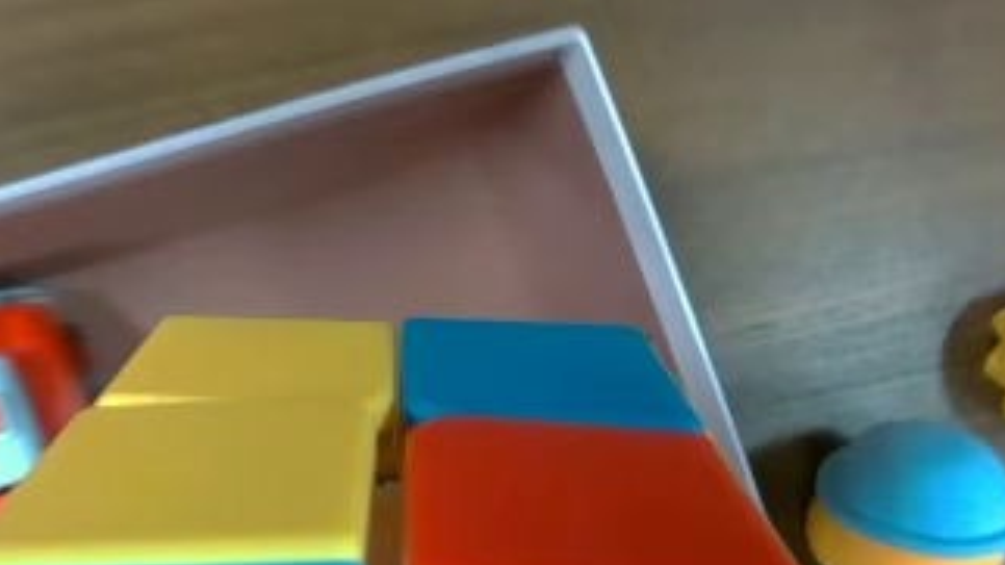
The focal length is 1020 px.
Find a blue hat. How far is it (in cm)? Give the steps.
Location: (916, 485)
Edges: (925, 422), (925, 554)
Apparent size = 554 - 422 = 132 px
True size ≈ 3.7 cm
Depth = focal length · true size / apparent size = 1020 · 3.7 / 132 = 28.6 cm
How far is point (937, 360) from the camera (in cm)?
32.5
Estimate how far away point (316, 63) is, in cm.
30.2
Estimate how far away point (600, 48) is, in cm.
31.9
